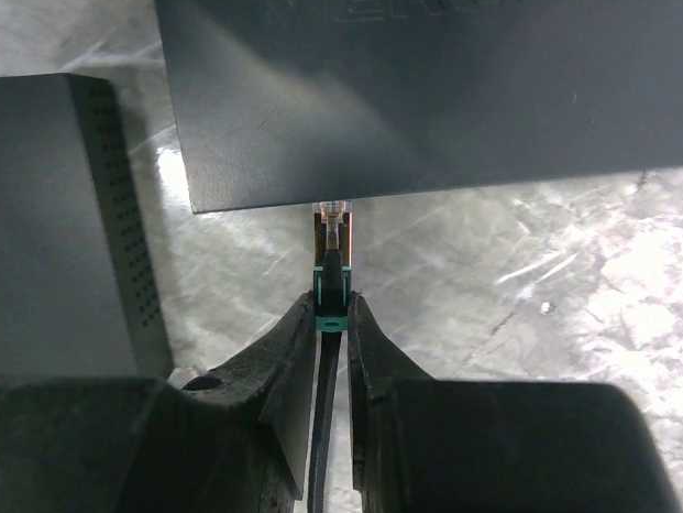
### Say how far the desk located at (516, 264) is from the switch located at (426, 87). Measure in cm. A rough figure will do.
8 cm

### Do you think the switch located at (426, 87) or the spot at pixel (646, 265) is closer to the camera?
the switch located at (426, 87)

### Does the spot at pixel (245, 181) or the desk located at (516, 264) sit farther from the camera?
the desk located at (516, 264)

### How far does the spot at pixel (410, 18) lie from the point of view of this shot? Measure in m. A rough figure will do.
0.11 m

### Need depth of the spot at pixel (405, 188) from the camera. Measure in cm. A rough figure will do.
12 cm

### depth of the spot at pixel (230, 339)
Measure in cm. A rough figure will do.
16 cm

